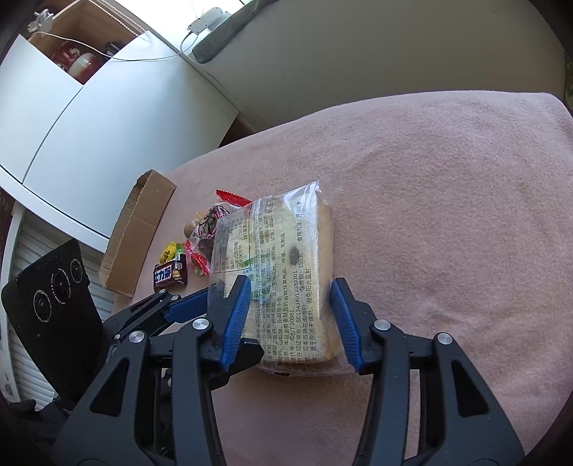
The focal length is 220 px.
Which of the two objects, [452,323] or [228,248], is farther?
[228,248]

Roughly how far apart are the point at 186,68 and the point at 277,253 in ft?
2.58

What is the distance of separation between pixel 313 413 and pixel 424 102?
259mm

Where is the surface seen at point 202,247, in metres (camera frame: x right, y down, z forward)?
(-0.088, 0.021, 0.214)

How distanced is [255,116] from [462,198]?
783 mm

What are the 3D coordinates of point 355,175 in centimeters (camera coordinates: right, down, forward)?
(5.3, -4.0, 16.5)

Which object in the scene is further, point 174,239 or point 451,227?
point 174,239

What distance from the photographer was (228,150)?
1.071 ft

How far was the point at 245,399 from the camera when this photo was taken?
129mm

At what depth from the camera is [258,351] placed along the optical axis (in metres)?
0.10

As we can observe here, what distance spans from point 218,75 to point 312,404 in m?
0.83

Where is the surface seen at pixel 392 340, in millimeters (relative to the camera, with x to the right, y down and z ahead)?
(38, 41, 66)

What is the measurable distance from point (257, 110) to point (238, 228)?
2.294 ft

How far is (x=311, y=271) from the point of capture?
0.369ft

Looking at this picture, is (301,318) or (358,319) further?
(301,318)

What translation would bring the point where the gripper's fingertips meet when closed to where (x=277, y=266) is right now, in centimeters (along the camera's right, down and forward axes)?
(-0.7, -1.4, -0.6)

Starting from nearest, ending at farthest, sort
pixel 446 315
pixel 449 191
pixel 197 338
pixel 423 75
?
1. pixel 197 338
2. pixel 446 315
3. pixel 449 191
4. pixel 423 75

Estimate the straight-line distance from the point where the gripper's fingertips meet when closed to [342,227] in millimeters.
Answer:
57

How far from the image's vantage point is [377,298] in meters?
0.12

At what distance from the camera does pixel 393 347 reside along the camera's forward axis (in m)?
0.06

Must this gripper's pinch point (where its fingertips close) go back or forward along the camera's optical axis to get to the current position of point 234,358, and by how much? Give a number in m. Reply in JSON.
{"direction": "back", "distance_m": 0.056}

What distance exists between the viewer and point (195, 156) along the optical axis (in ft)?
2.12

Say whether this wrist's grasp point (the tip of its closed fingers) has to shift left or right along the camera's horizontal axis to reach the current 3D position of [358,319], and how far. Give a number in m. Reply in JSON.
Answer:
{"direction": "right", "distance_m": 0.027}

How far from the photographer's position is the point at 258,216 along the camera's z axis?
144 millimetres

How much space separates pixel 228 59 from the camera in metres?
0.52

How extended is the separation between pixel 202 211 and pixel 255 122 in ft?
2.06

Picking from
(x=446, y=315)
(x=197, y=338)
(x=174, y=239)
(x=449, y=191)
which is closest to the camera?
(x=197, y=338)
